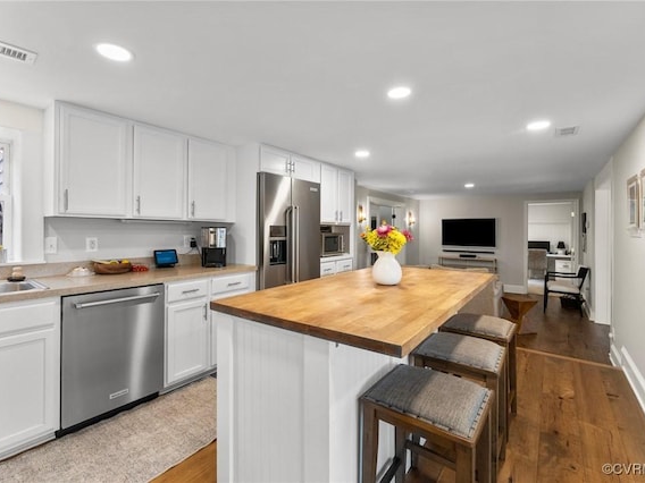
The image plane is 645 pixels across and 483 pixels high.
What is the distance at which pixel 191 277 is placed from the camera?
2.57 m

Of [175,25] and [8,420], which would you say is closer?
[175,25]

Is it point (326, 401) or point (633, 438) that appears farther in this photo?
point (633, 438)

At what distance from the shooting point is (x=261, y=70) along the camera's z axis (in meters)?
1.82

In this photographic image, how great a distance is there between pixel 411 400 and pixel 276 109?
2.07 meters

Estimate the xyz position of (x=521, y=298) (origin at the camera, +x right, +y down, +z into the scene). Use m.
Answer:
(2.44, 0.70, 4.09)

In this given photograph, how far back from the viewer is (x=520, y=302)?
3.93 meters

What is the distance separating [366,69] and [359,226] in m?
4.50

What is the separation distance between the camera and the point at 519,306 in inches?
155

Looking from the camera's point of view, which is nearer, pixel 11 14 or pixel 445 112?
pixel 11 14

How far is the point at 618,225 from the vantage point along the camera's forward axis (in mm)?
3329

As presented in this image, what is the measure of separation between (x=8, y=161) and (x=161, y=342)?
1.74 metres

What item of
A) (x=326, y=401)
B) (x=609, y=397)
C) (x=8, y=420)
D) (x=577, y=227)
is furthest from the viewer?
(x=577, y=227)

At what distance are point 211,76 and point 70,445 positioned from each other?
2.34 metres

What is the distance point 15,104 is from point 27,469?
2.36m

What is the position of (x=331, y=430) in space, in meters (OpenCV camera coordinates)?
(0.03, 0.67, 1.15)

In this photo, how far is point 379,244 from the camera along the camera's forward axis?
1965mm

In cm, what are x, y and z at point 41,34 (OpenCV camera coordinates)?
(-130, -96, 146)

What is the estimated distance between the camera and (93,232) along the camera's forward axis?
265 cm

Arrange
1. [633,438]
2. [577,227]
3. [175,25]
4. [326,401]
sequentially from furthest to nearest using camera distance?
[577,227] → [633,438] → [175,25] → [326,401]

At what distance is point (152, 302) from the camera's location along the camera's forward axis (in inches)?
92.4

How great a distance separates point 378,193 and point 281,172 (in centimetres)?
381

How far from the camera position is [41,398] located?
6.09 feet
